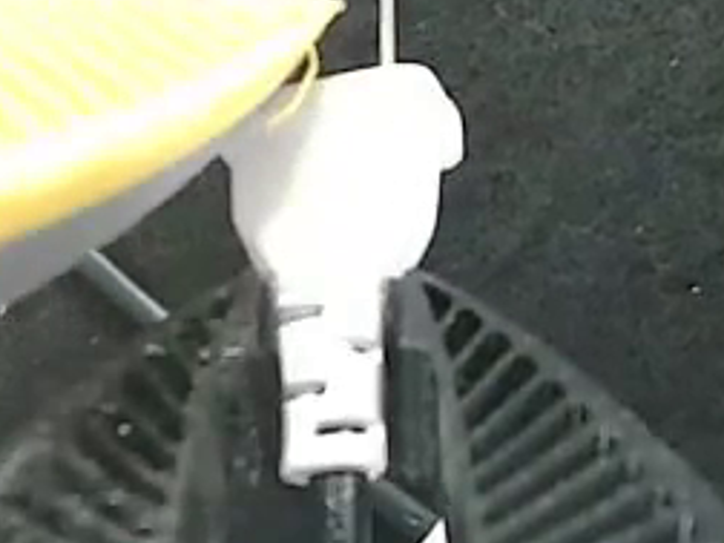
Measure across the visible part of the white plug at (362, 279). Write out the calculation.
True size ≈ 3.8 cm
Opposite edges: (334, 75), (387, 462)
Size in the image = √((387 − 334)² + (462 − 75)²) = 391 px
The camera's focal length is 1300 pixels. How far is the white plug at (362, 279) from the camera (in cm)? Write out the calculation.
Depth = focal length × true size / size in the image = 1300 × 3.8 / 391 = 12.6 cm
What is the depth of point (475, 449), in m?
0.105
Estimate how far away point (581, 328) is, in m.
0.197
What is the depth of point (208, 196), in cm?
19.9
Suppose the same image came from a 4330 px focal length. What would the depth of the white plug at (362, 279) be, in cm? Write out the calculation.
Depth = focal length × true size / size in the image = 4330 × 3.8 / 391 = 42.1 cm
